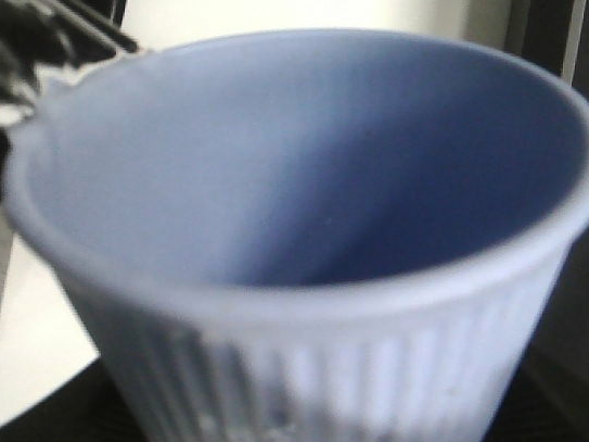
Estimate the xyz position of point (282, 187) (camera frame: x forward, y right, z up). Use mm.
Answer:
(141, -3, 9)

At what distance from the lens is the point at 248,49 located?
0.421 ft

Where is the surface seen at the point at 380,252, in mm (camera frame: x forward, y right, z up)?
(139, 23, -8)

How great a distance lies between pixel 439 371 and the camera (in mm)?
64

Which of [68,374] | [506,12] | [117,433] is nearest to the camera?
[117,433]

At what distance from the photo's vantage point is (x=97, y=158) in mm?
97

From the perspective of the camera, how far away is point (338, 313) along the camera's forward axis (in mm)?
54

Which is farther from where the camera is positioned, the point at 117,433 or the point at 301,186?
the point at 301,186

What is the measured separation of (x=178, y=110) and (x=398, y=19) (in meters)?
0.26

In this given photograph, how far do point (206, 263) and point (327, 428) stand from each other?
67mm

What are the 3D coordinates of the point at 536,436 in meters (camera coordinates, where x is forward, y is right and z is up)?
(0.082, 0.038, -0.033)

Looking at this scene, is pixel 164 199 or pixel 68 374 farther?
pixel 68 374

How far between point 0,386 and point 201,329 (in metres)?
0.43

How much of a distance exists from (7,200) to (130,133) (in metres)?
0.04

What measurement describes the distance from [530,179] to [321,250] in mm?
68

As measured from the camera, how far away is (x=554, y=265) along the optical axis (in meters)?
0.07

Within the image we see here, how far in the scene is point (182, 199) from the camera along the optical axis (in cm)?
12.2

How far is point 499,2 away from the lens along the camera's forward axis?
333 millimetres

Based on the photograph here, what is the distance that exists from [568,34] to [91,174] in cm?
26.4

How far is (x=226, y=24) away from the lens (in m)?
0.36

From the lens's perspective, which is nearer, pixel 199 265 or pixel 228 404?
pixel 228 404

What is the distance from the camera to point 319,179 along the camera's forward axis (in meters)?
0.14

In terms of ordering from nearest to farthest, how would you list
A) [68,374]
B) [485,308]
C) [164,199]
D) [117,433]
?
[485,308] → [117,433] → [164,199] → [68,374]
